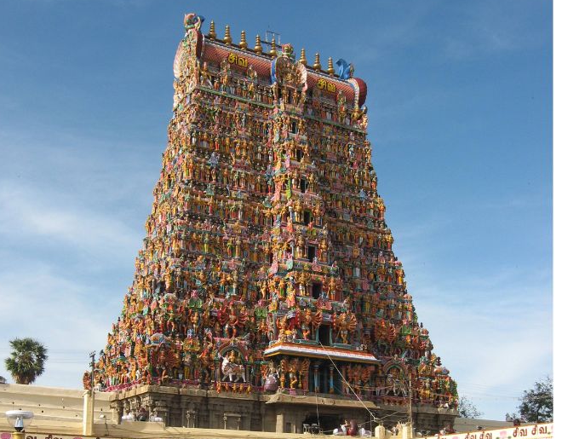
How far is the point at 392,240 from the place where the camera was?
66039 mm

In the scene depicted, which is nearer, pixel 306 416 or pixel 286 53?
pixel 306 416

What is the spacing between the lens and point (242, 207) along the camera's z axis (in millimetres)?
60408

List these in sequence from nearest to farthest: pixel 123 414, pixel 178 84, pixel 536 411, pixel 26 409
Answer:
pixel 26 409 < pixel 123 414 < pixel 178 84 < pixel 536 411

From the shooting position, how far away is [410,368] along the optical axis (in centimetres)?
6144

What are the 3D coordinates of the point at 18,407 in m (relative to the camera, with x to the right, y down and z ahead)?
(-14.42, 9.90, 45.53)

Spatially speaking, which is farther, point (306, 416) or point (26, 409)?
point (306, 416)

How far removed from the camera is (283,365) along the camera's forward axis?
54394 mm

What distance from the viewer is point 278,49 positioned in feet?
226

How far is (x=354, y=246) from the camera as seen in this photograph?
64299 mm

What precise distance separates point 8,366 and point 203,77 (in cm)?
2482

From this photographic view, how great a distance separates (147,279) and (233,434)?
15762 millimetres

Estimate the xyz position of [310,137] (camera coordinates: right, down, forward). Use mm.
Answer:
(1356, -6209, 66522)

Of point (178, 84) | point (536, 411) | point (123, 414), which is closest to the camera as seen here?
point (123, 414)

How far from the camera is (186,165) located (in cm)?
5912

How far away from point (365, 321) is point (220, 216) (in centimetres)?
1280

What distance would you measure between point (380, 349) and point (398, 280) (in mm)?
5600

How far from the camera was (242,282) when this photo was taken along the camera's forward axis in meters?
57.8

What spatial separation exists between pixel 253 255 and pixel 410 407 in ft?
47.4

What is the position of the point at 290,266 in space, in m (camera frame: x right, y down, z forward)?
(-0.11, 3.07, 57.46)

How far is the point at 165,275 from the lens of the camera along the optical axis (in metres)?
55.0

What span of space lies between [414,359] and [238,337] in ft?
46.0

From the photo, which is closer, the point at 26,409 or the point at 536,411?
the point at 26,409
